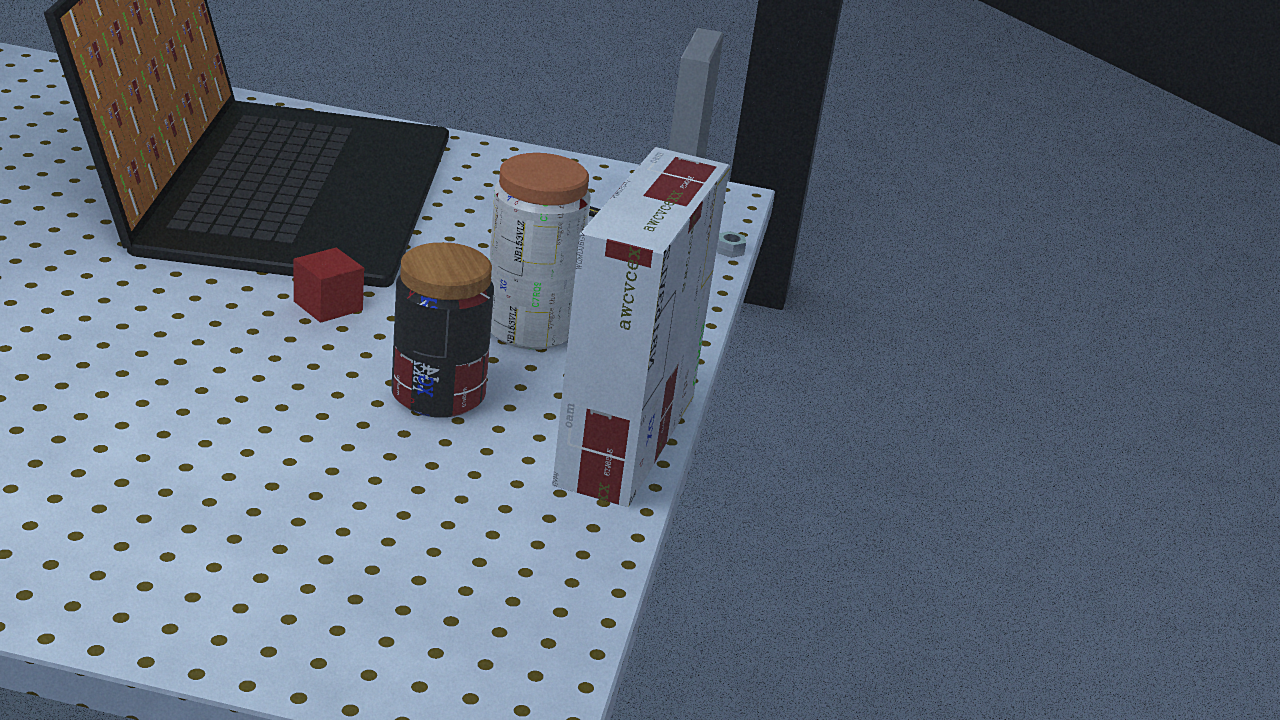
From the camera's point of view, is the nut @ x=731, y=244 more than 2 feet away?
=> Yes
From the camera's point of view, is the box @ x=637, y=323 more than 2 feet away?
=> Yes
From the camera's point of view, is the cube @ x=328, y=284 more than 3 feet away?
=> Yes
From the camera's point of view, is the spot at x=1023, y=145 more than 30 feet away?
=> No
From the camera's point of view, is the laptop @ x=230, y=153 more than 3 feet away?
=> Yes
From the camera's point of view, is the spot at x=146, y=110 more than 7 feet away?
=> No
